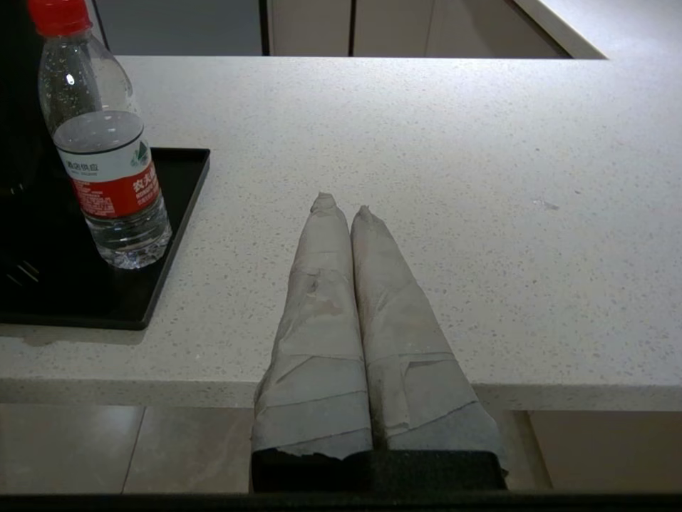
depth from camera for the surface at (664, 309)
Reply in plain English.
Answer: The range from the camera to the surface at (664, 309) is 15.6 inches.
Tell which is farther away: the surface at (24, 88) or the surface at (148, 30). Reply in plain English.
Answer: Of the surface at (24, 88) and the surface at (148, 30), the one sitting further away is the surface at (148, 30).
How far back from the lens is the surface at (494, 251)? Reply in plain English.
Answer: From the look of it, the surface at (494, 251) is 17.2 inches from the camera.
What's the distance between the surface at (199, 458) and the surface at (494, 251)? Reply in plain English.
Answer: The distance from the surface at (199, 458) to the surface at (494, 251) is 36.0 inches.
